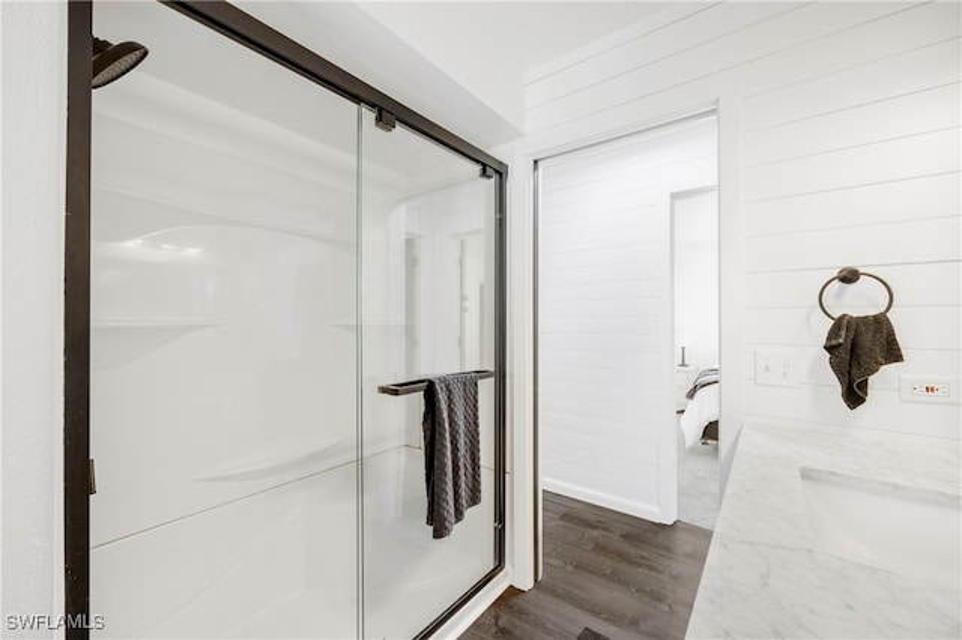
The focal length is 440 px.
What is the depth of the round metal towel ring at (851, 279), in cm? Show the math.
Opposite edges: (817, 294), (894, 293)
Physical size: about 24.1 cm
Size in pixels = sqrt((894 - 817)^2 + (294 - 293)^2) = 77 px
Distance = focal length * physical size / size in pixels = 440 * 24.1 / 77 = 137.7 cm
